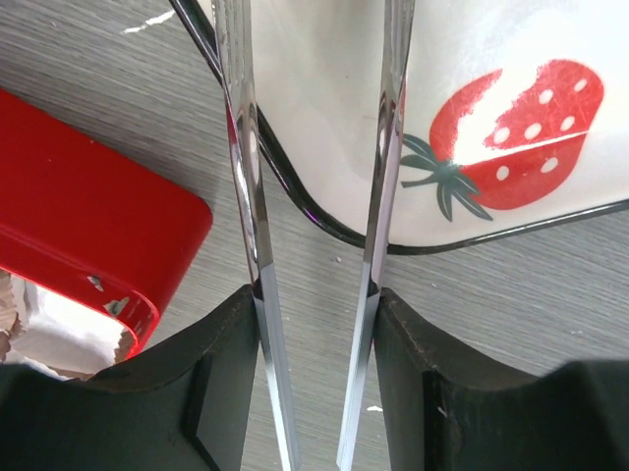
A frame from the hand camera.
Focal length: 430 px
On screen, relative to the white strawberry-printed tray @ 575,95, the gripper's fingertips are lower.
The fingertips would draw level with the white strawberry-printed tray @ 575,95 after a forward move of 3.2 centimetres.
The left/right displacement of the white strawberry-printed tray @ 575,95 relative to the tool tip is 7.9 centimetres right.
